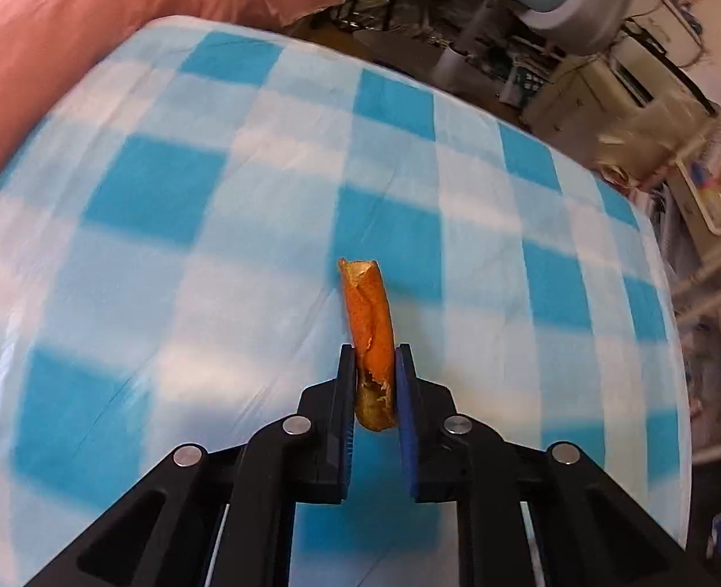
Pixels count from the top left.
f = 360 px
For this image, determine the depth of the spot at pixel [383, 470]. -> Approximately 11.9 centimetres.
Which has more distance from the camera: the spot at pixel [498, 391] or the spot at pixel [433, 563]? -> The spot at pixel [498, 391].
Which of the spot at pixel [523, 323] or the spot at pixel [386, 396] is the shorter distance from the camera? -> The spot at pixel [386, 396].
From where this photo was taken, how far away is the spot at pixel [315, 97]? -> Approximately 18.2 centimetres.
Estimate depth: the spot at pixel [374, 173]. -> Approximately 17.3 centimetres.
